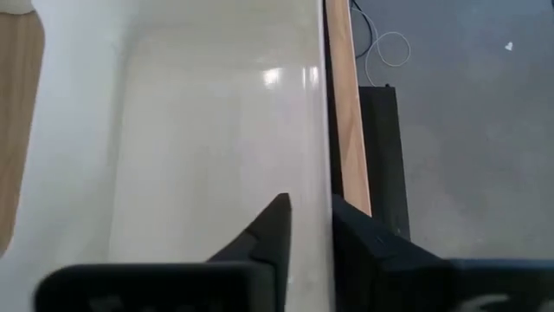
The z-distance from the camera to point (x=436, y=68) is 113.5 cm.
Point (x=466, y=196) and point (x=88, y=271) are 122.5 cm apart.
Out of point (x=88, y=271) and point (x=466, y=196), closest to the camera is point (x=88, y=271).
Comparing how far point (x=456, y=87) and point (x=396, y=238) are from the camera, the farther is point (x=456, y=87).
